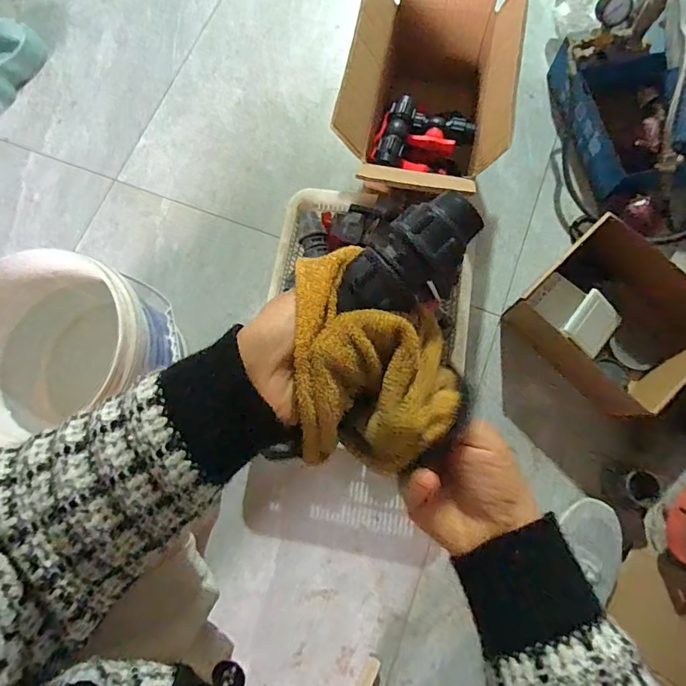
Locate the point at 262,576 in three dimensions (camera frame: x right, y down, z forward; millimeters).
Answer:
(-124, 350, 775)

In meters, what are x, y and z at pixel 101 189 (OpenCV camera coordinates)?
(-0.497, -0.320, 0.919)

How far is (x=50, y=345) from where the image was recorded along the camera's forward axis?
774mm

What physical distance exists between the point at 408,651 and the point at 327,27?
119.7cm

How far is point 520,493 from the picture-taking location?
29.5cm

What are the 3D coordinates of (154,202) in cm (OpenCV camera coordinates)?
(-38.0, -28.8, 90.7)

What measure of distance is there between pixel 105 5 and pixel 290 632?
137.2 centimetres

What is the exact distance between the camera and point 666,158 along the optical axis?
2.414 feet

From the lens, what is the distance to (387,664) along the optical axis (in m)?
0.77

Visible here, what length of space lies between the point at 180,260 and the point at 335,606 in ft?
2.11

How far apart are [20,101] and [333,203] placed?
808 mm

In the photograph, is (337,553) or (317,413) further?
(337,553)

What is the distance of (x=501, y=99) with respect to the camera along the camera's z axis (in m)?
0.63

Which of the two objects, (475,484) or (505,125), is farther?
(505,125)

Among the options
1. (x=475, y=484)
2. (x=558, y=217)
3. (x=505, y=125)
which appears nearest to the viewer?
(x=475, y=484)

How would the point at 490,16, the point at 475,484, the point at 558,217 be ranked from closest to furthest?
the point at 475,484, the point at 490,16, the point at 558,217

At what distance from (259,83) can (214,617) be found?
0.98 meters

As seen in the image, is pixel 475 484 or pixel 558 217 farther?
pixel 558 217

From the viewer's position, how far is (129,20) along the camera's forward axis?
101.8cm

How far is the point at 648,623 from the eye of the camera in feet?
2.47

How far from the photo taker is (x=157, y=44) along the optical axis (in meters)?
1.00

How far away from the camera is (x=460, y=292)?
73.0 centimetres

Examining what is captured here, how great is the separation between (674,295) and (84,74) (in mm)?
1267
